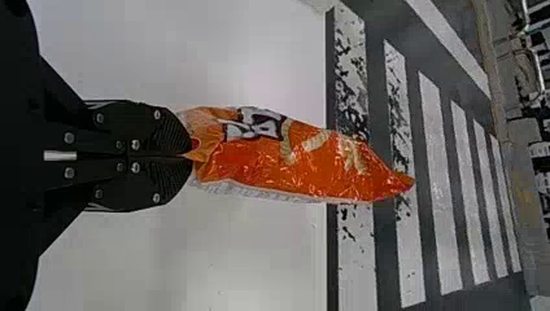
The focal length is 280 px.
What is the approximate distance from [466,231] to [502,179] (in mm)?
2369

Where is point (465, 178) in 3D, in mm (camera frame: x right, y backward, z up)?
(2275, -3429, -294)

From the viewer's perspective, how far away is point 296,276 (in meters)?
0.429

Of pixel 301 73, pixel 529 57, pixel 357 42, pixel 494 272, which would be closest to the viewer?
pixel 301 73

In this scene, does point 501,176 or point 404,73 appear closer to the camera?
point 404,73

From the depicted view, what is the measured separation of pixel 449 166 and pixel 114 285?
3527mm

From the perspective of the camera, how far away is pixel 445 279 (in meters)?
2.565

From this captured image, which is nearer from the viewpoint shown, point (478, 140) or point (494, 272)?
point (494, 272)

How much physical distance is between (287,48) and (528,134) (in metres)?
6.497

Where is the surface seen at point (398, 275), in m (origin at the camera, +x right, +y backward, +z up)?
(0.870, -2.039, -0.884)

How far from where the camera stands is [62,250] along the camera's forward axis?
10.00 inches

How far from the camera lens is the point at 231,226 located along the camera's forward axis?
0.373 meters

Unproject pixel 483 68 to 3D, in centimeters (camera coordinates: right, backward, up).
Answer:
(388.7, -532.6, 164.9)

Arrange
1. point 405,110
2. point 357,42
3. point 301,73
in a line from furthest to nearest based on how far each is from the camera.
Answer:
point 405,110
point 357,42
point 301,73

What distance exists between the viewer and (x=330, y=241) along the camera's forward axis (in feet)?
5.282

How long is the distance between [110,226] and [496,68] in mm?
6911

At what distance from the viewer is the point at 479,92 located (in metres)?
4.758

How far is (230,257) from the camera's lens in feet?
1.190

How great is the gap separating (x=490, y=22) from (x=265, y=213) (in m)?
7.384

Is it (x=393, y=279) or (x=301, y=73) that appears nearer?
(x=301, y=73)

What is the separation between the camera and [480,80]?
4.968 metres

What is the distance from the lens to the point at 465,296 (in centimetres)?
280.4

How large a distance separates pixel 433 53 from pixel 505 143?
2995 mm
